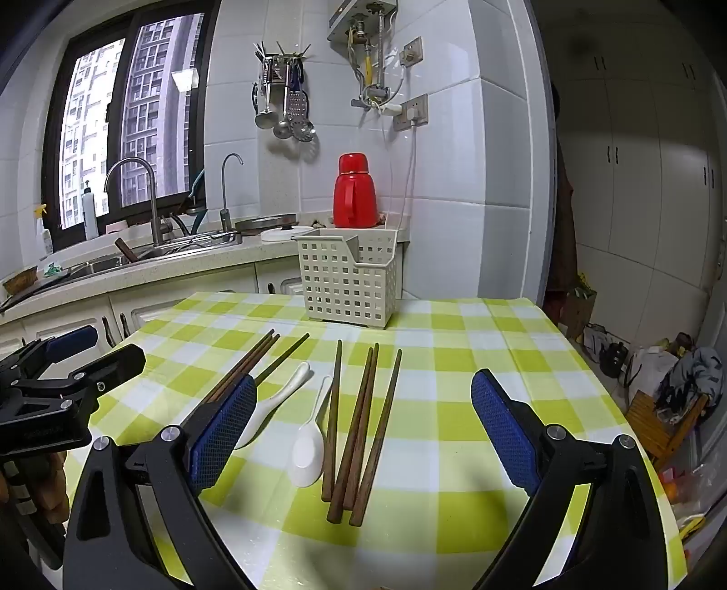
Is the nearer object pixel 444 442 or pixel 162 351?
pixel 444 442

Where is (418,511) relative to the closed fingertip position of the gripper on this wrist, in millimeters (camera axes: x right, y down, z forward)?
(39, 125, 38)

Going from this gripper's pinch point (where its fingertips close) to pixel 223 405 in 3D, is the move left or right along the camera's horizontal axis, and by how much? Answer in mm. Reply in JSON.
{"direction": "left", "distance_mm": 50}

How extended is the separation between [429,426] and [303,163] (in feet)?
3.384

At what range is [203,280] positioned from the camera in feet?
2.094

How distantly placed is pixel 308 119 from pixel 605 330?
7.716ft

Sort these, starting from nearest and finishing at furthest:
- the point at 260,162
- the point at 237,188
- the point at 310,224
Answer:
the point at 310,224
the point at 260,162
the point at 237,188

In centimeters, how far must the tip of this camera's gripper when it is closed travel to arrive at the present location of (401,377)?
21.5

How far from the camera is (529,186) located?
590mm

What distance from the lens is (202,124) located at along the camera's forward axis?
935 mm

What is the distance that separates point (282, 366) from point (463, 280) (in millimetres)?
483

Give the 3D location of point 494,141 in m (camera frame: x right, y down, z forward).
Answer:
(0.286, -0.352, 0.501)

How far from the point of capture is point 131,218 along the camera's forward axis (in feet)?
3.130

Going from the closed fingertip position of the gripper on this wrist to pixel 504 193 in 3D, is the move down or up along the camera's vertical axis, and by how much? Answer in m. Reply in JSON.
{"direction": "up", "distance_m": 0.284}

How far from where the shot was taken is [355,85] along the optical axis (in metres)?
0.907

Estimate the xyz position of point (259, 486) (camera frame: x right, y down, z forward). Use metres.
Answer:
(-0.089, 0.157, 0.185)

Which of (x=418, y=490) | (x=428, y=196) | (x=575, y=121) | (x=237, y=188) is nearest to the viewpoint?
(x=418, y=490)

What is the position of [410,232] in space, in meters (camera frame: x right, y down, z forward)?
(0.137, -0.207, 0.826)

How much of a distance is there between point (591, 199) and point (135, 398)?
2.723 m

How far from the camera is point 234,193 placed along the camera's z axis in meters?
1.076

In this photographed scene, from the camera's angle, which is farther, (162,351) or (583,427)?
(162,351)

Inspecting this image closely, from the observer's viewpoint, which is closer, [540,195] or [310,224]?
[540,195]

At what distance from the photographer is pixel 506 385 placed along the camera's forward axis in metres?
0.300

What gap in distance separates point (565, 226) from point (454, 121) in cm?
42.0

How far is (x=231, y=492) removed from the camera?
0.174 meters

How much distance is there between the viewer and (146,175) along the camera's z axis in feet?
3.128

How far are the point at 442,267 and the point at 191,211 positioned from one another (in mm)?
1069
